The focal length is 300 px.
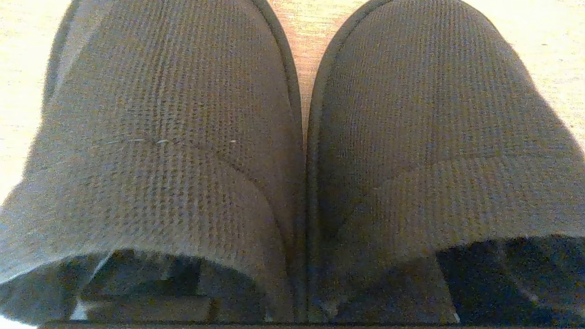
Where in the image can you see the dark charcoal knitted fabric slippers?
(297, 150)

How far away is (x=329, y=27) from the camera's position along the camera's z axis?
0.148 metres

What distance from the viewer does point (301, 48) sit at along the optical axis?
14.5 centimetres

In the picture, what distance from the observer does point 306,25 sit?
0.147 meters

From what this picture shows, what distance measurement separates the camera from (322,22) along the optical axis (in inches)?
5.81

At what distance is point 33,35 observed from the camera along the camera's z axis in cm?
13.0

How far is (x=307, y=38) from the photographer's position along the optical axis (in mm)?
146

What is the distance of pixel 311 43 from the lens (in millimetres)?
146

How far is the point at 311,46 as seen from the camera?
0.478 ft
